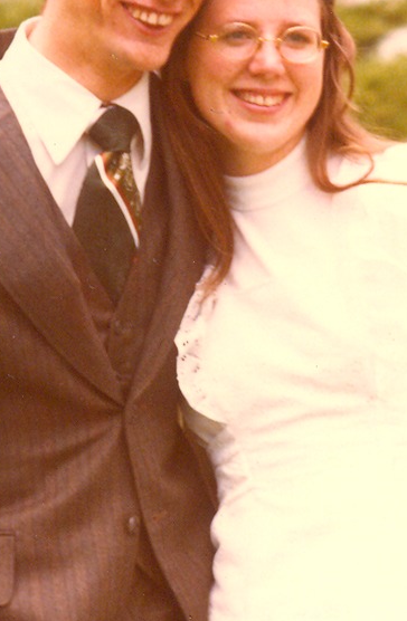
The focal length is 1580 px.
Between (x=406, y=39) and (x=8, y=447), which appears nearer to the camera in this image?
(x=8, y=447)

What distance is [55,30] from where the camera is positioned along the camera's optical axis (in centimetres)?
262

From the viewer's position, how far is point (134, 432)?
8.24 ft

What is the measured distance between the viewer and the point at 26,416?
2.46m

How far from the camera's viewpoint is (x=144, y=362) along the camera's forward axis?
2522mm

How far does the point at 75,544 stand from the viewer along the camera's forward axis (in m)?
2.45

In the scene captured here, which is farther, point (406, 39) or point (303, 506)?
point (406, 39)

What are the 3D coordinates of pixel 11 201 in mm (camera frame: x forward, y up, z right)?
(2457, 170, -299)

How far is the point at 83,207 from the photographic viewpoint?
2531 millimetres

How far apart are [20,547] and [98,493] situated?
15cm

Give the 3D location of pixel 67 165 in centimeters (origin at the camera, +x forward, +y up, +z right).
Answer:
(257, 24, -22)

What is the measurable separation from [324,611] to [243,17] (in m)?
0.99

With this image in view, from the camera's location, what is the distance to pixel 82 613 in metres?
2.44

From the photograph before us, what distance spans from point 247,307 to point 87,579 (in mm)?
519

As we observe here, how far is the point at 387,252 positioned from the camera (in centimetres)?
255

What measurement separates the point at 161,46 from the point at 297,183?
34 cm

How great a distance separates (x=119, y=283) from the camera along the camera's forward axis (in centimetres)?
255

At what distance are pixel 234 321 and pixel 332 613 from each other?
0.50 metres

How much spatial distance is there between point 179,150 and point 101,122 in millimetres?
164

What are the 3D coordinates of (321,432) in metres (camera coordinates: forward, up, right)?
(2.56, -0.20, 0.19)
